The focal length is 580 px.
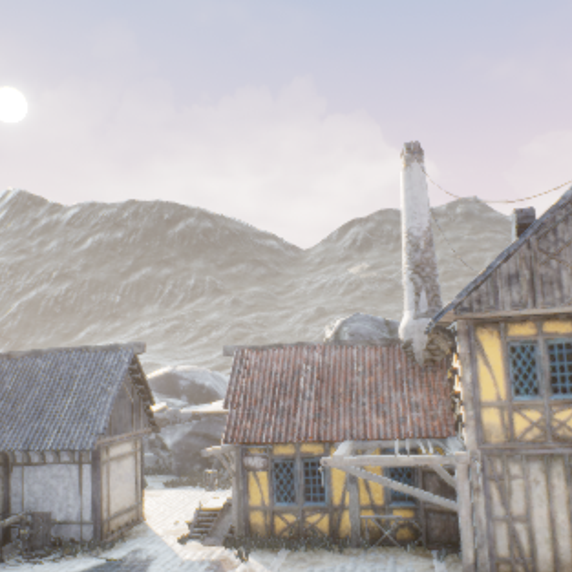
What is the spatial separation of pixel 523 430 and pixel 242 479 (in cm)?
817

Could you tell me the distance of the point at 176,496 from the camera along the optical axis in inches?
945

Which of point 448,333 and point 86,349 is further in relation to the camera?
point 86,349

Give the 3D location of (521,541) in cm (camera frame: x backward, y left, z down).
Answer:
(-1257, -516, 567)

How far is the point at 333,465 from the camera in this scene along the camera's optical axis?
13.6 metres

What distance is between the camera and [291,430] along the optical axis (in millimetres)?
16758

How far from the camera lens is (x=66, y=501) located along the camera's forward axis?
17634 millimetres

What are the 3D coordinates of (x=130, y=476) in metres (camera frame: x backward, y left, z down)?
(-19.45, 5.24, 6.51)

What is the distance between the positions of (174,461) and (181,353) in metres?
49.9

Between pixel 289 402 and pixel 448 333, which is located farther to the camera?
pixel 289 402

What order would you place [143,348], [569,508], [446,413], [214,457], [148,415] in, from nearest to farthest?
[569,508] < [446,413] < [143,348] < [148,415] < [214,457]

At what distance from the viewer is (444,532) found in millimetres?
15185

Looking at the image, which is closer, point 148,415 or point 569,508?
point 569,508

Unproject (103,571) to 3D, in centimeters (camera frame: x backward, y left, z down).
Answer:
(-1492, 476, 750)

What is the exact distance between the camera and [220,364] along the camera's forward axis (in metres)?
67.4

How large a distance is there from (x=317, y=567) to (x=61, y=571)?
6.74m

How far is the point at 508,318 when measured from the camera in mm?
13213

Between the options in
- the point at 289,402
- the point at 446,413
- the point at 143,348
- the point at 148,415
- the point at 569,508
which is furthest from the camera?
the point at 148,415

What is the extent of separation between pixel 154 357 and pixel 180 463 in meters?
49.0

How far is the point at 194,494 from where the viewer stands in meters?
24.2

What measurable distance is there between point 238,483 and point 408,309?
7462 mm

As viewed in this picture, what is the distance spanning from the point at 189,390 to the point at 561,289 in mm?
31831

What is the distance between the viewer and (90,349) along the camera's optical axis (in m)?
19.8
